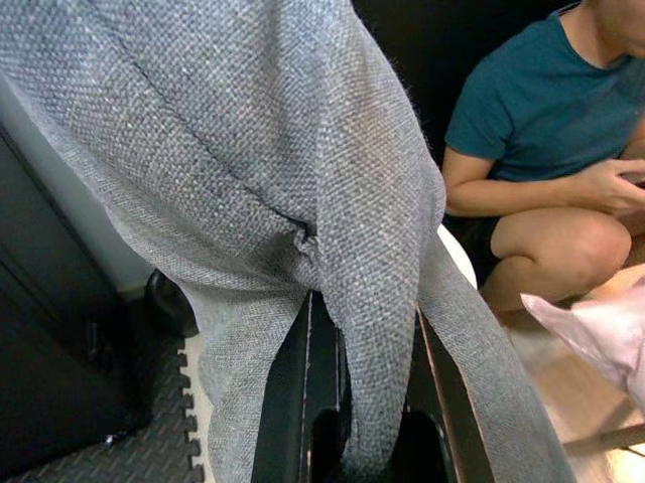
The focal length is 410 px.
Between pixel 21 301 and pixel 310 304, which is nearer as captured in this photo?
pixel 310 304

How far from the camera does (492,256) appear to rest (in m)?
0.786

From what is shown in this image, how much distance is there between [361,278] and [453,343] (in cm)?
6.0

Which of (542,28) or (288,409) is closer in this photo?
(288,409)

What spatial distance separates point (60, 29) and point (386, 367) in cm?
7.2

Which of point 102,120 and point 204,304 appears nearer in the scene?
point 102,120

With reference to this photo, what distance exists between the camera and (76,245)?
0.862m

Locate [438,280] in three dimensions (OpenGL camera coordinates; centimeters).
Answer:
(3.3, -1.2, -11.9)

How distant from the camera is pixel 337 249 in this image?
0.063 meters

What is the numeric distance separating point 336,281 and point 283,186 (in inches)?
0.75

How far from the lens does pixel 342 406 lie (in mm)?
61

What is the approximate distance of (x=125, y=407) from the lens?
2.636 feet

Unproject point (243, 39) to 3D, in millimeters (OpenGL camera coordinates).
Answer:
(-13, 31, -64)

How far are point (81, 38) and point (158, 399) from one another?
961 millimetres

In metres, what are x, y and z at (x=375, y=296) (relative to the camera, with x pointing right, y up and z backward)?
(0.007, -0.008, -0.062)

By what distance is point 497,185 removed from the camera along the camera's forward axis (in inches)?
30.10

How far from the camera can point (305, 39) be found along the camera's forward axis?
0.213ft

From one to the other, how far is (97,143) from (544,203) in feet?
2.484

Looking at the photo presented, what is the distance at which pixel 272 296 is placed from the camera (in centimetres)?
10.9

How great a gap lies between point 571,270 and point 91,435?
923mm

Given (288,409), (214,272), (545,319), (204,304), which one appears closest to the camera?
(288,409)

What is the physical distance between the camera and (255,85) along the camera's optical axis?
0.065m

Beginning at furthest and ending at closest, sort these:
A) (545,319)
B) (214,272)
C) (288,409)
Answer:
(545,319) > (214,272) > (288,409)
